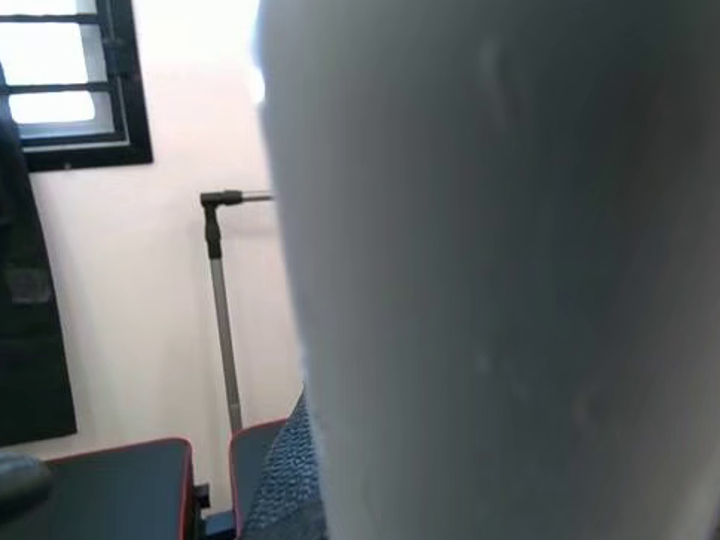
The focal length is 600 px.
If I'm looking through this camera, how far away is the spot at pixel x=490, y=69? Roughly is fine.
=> ~6 cm
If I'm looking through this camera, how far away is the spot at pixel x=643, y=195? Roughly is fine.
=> ~6 cm
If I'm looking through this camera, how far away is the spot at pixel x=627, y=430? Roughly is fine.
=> ~7 cm
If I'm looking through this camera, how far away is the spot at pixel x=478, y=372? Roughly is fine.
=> ~7 cm
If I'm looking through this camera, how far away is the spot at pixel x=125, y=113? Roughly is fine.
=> ~99 cm
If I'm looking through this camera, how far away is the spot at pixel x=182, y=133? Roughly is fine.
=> ~102 cm
